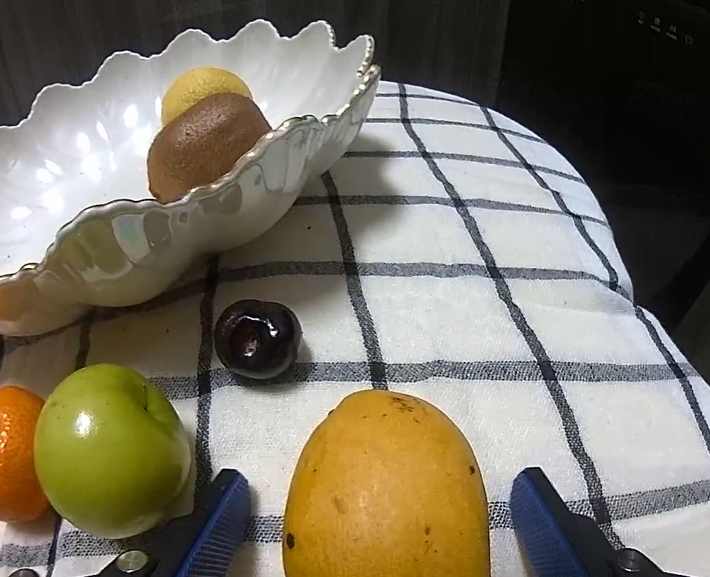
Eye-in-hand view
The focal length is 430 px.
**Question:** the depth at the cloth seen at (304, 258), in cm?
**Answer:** 18.7 cm

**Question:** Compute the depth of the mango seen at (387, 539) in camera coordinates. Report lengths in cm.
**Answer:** 7.4 cm

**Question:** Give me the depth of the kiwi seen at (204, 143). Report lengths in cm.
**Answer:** 17.4 cm

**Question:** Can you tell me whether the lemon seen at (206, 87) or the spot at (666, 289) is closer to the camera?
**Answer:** the lemon seen at (206, 87)

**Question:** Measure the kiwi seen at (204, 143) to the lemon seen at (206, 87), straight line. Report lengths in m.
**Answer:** 0.063 m

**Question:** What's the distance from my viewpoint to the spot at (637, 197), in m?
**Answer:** 0.452 m

